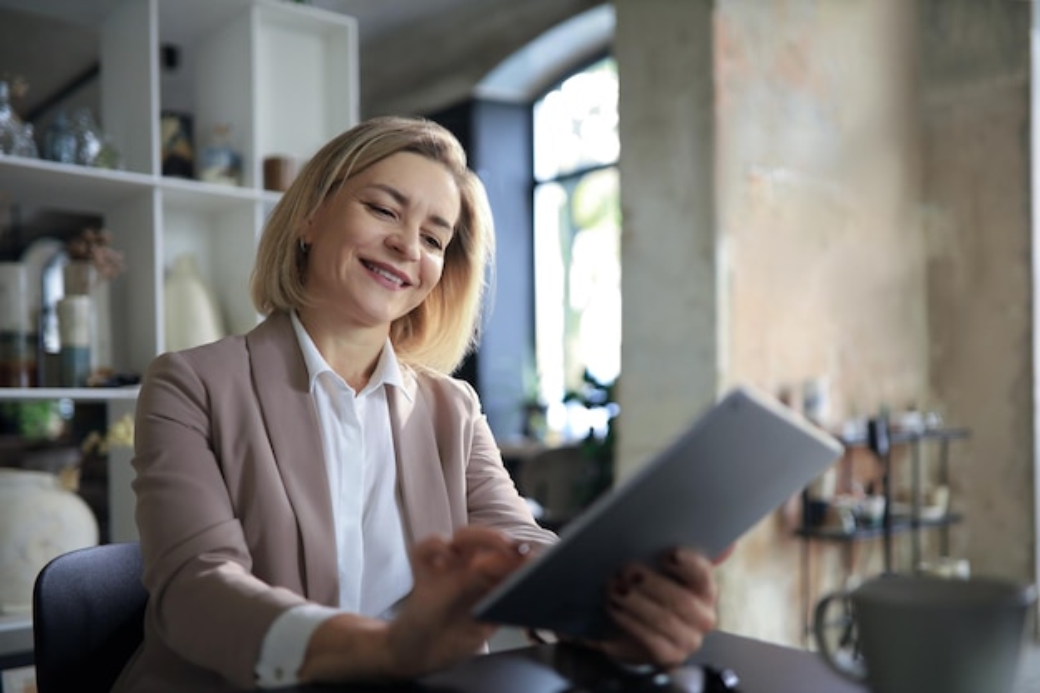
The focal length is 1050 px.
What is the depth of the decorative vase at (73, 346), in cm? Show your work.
Endpoints: (74, 295), (79, 386)
Actual size ≈ 21.8 cm
Size in pixels = √((79 − 74)² + (386 − 295)²) = 91 px
Distance = focal length × actual size / size in pixels = 1050 × 21.8 / 91 = 251.5 cm
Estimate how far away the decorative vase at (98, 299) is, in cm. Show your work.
Endpoints: (86, 261), (91, 374)
Actual size ≈ 27.6 cm
Size in pixels = √((91 − 86)² + (374 − 261)²) = 113 px
Distance = focal length × actual size / size in pixels = 1050 × 27.6 / 113 = 256.5 cm
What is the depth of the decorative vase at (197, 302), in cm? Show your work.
Endpoints: (178, 256), (196, 346)
Actual size ≈ 23.9 cm
Size in pixels = √((196 − 178)² + (346 − 256)²) = 92 px
Distance = focal length × actual size / size in pixels = 1050 × 23.9 / 92 = 272.8 cm
